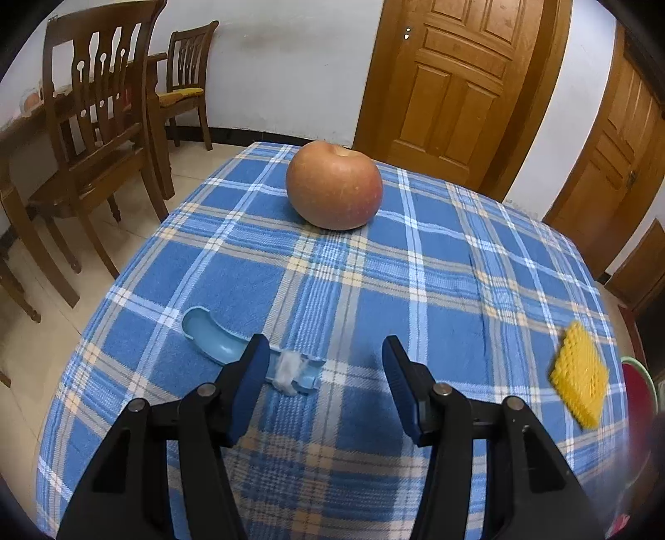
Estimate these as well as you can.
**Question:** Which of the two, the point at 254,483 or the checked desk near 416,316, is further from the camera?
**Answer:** the checked desk near 416,316

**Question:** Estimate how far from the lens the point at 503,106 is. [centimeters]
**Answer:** 100.6 centimeters

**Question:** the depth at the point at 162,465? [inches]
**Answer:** 2.0 inches

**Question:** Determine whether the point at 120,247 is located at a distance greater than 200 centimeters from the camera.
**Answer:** no

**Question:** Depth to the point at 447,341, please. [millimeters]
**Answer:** 149 millimeters

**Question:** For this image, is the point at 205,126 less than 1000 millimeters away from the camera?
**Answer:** no

